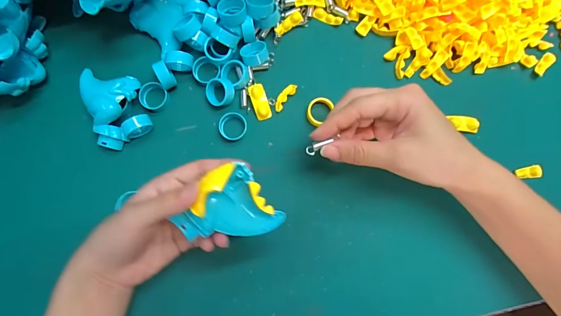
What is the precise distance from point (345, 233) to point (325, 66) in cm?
16.2

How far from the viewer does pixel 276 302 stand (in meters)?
0.292

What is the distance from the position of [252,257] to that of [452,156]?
183 millimetres

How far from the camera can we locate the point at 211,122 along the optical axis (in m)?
0.301

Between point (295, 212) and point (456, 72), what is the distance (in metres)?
0.206

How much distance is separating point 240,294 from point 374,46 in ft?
0.873

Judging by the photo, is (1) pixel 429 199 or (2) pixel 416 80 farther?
(2) pixel 416 80

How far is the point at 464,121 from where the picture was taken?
0.306 meters

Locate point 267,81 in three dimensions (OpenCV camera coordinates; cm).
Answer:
(-1.3, -7.3, 30.9)

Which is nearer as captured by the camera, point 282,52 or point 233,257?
point 233,257

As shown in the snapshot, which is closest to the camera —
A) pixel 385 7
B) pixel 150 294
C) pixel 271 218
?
pixel 271 218

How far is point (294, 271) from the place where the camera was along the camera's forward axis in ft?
0.962

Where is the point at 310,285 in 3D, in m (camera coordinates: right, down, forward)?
(0.027, 0.116, 0.292)

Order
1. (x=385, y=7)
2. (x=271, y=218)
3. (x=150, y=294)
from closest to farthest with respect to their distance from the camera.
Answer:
(x=271, y=218)
(x=150, y=294)
(x=385, y=7)

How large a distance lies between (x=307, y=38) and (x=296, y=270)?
22.2cm

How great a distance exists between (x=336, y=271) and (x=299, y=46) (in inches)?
8.53

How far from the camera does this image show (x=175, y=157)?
12.01 inches

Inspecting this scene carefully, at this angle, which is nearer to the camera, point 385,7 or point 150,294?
point 150,294

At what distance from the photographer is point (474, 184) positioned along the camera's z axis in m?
0.225

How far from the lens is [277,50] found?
12.39 inches

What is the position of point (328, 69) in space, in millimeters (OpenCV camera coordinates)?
(47, -87, 317)

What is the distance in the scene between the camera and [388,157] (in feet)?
0.750

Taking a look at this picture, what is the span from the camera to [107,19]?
12.16 inches
